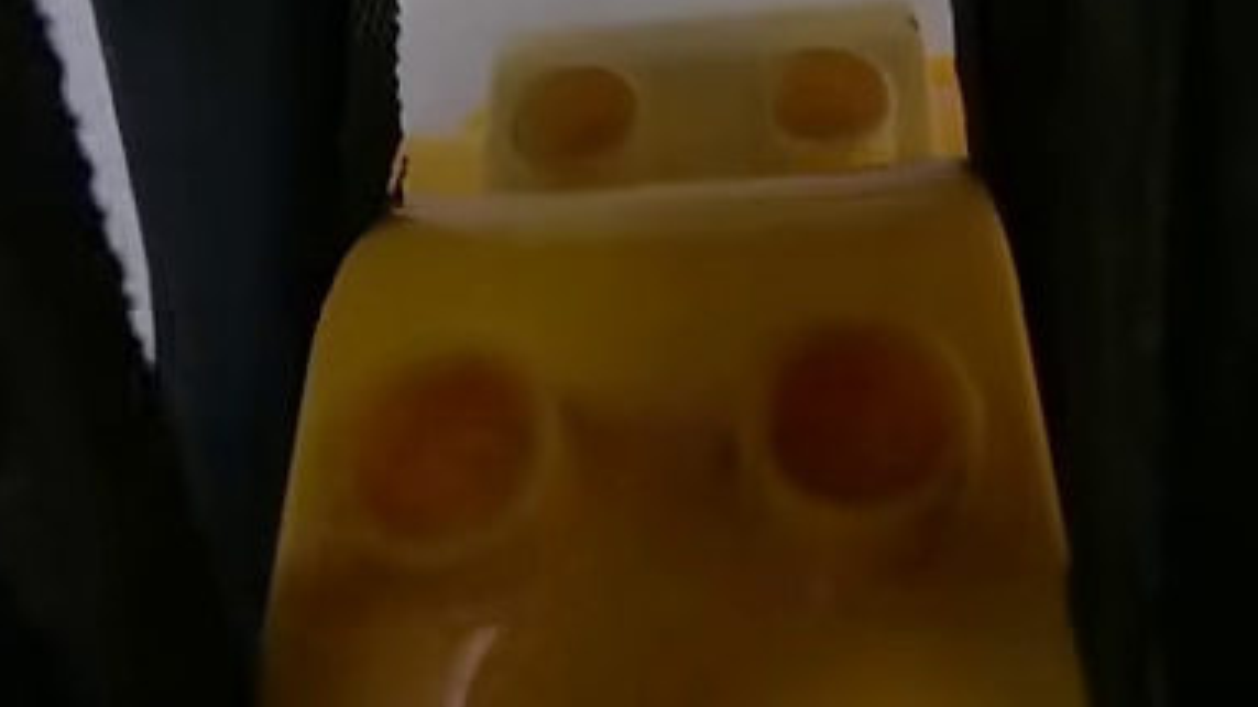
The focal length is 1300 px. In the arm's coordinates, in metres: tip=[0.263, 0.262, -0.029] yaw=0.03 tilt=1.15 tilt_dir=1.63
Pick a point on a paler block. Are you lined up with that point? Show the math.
Paler block: pixel (701, 94)
Going straight down, the gripper lands at: (769, 642)
Gap right in the image ≈ -0.002 m
Gap up in the image ≈ 0.024 m
Image right, in the arm's axes = (cos(yaw), sin(yaw)) = (cos(0.03), sin(0.03)) = (1.000, 0.030)
Image up, in the arm's axes = (-sin(yaw), cos(yaw)) = (-0.030, 1.000)
Move = gap right × image right + gap up × image up = -0.002 × (1.000, 0.030) + 0.024 × (-0.030, 1.000) = (-0.003, 0.024) m
Goal = tip + move = (0.263, 0.262) + (-0.003, 0.024) = (0.260, 0.286) m
Distance to move = √((-0.003)² + 0.024²) = 0.024 m
Lined up (within 0.02 m)? 0.024 ≥ 0.02, so no
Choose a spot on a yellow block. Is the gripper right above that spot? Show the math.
Yellow block: pixel (655, 645)
Going straight down, the gripper lands at: (769, 642)
Gap right in the image ≈ -0.002 m
Gap up in the image ≈ -0.015 m
Image right, in the arm's axes = (cos(yaw), sin(yaw)) = (cos(0.03), sin(0.03)) = (1.000, 0.030)
Image up, in the arm's axes = (-sin(yaw), cos(yaw)) = (-0.030, 1.000)
Move = gap right × image right + gap up × image up = -0.002 × (1.000, 0.030) + (-0.015) × (-0.030, 1.000) = (-0.002, -0.015) m
Goal = tip + move = (0.263, 0.262) + (-0.002, -0.015) = (0.261, 0.247) m
Distance to move = √((-0.002)² + (-0.015)²) = 0.015 m
Lined up (within 0.02 m)? 0.015 < 0.02, so yes
